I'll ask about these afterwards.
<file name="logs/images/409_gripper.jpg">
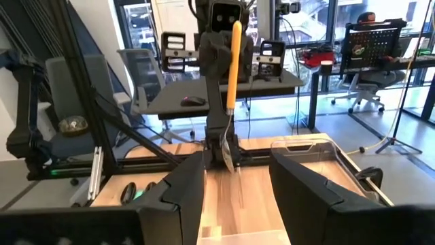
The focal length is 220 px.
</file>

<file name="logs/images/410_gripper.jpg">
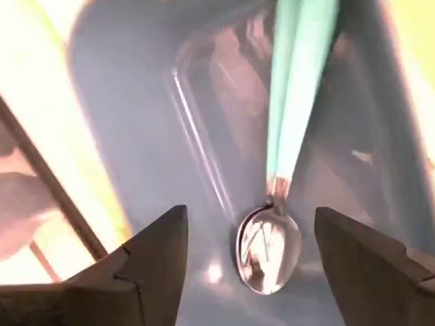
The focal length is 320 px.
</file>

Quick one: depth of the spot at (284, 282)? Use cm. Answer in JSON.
{"estimate_cm": 21.7}

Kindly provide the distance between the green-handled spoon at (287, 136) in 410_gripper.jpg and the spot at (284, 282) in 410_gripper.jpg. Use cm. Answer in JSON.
{"estimate_cm": 10.8}

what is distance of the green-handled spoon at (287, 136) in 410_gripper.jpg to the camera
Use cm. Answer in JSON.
{"estimate_cm": 17.3}

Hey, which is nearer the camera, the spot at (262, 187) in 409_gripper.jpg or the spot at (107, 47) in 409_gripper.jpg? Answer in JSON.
{"estimate": "spot at (262, 187) in 409_gripper.jpg"}

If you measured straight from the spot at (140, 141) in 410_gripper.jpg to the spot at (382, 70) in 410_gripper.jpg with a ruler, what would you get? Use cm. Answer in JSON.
{"estimate_cm": 16.9}

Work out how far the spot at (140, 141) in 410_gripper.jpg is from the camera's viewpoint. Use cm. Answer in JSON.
{"estimate_cm": 24.3}

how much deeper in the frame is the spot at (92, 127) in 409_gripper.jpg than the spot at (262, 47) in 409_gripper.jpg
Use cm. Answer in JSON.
{"estimate_cm": 30.5}

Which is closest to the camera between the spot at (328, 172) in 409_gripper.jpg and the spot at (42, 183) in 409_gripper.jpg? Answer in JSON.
{"estimate": "spot at (328, 172) in 409_gripper.jpg"}

